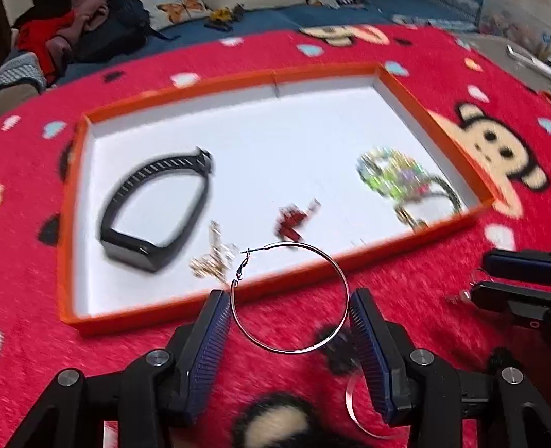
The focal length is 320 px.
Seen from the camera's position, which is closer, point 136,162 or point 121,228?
point 121,228

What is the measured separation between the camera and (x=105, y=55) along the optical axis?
1.026 m

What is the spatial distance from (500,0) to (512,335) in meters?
2.074

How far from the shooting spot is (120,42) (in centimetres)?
101.4

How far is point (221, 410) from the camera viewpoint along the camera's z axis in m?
0.148

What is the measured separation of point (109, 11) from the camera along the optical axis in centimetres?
101.6

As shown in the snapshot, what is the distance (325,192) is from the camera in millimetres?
230

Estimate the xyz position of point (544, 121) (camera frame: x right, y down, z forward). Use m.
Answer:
(0.371, -0.139, 0.302)

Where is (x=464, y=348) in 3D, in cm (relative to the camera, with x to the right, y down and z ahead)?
(12.0, 8.1, 16.5)

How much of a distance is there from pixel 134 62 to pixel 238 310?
0.363 metres

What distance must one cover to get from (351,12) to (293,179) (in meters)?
1.565

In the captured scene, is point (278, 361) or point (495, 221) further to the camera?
point (495, 221)

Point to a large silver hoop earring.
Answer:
(340, 280)

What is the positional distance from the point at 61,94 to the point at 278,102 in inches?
11.78

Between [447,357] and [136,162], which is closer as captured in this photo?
[447,357]

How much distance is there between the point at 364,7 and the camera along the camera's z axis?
139.7cm

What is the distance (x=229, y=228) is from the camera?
8.32 inches

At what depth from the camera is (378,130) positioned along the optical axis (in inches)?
10.71
